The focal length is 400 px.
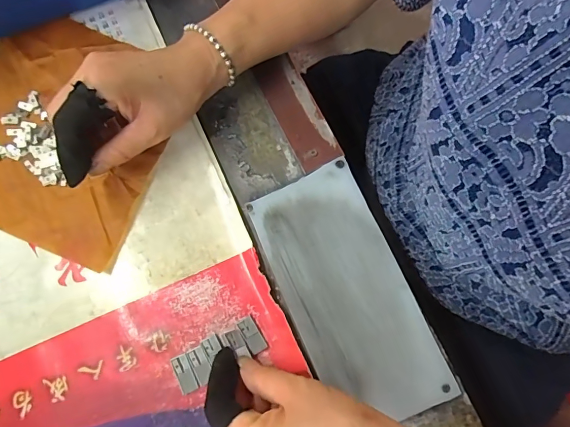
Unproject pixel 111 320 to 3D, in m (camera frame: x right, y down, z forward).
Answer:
(-0.137, 0.085, 0.314)

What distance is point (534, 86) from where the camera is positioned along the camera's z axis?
0.217 meters

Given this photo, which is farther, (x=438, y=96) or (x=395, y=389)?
(x=395, y=389)

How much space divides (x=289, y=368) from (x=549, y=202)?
206 millimetres

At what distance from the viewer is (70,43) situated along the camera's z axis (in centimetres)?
35.7

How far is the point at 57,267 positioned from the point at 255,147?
19.1cm

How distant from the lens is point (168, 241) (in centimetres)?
33.0

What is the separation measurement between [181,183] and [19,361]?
187 mm

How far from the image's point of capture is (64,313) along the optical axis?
0.314m

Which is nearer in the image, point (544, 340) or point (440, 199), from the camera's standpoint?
point (440, 199)

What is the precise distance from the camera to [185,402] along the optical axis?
1.005 ft

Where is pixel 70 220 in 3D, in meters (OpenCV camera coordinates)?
(-0.178, 0.006, 0.328)

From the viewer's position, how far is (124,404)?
30.3 cm

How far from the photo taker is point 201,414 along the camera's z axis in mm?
305

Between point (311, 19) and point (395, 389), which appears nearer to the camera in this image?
point (395, 389)

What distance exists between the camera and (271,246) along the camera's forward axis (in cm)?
32.5

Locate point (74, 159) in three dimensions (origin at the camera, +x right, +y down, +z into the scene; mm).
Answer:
(-151, -38, 284)

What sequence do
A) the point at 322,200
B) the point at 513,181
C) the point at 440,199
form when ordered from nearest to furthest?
the point at 513,181
the point at 440,199
the point at 322,200

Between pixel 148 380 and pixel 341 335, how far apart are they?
0.499ft

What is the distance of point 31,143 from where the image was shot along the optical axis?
0.339 meters

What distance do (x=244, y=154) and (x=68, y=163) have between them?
0.137 metres

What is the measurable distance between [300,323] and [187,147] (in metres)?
0.173

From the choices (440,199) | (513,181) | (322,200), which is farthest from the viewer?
(322,200)
